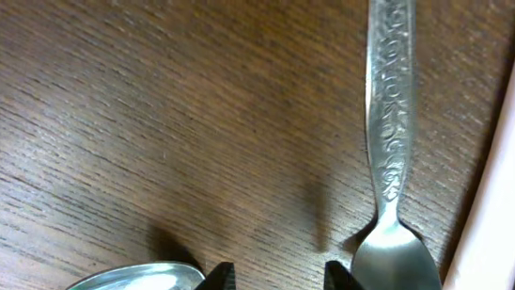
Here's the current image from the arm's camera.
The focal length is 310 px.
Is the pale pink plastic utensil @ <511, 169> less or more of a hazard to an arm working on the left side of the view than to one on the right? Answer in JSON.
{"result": "less"}
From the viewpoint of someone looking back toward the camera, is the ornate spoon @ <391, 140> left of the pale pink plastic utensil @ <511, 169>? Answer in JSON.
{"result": "no"}
